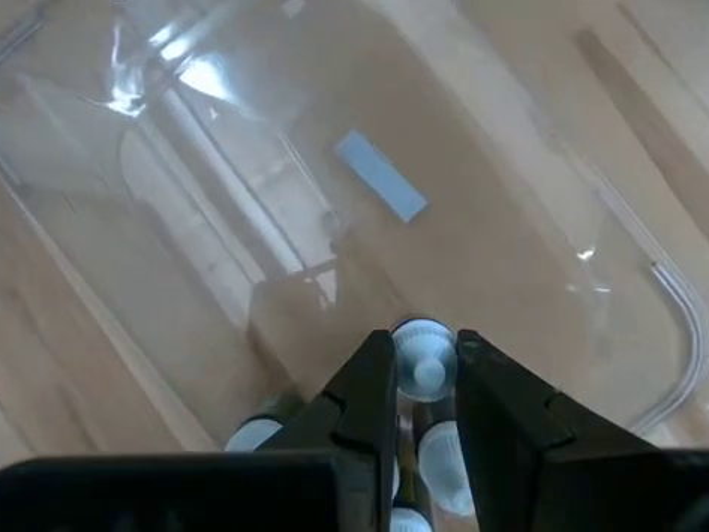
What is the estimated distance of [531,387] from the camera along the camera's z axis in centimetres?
7.4

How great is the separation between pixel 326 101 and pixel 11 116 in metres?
0.104

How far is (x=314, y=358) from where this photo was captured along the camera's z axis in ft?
0.516

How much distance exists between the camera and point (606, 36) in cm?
14.7

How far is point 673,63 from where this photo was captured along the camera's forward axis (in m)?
0.145

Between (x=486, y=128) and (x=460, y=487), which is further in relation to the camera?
(x=486, y=128)

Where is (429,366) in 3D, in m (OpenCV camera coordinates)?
(0.016, 0.021, 0.102)

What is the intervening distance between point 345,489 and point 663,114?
0.157m

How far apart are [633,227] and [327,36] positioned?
0.372 ft

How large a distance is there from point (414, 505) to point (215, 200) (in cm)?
11.2

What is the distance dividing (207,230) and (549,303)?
111 mm

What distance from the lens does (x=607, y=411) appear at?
14.9cm

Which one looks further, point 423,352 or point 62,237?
point 62,237

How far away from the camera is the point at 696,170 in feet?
0.474

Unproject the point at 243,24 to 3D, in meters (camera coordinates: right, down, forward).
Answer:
(-0.035, -0.077, 0.157)

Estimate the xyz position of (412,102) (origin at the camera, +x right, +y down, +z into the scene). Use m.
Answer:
(0.019, -0.051, 0.153)

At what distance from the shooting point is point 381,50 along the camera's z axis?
0.153m

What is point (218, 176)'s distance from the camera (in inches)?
6.25

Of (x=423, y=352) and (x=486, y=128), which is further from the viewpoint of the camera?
(x=486, y=128)

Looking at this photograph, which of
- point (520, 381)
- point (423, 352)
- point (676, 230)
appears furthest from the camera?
point (676, 230)

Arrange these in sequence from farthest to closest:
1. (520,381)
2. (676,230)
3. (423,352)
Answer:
(676,230)
(423,352)
(520,381)

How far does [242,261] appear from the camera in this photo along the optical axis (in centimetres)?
15.9

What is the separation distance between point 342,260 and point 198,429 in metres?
0.073
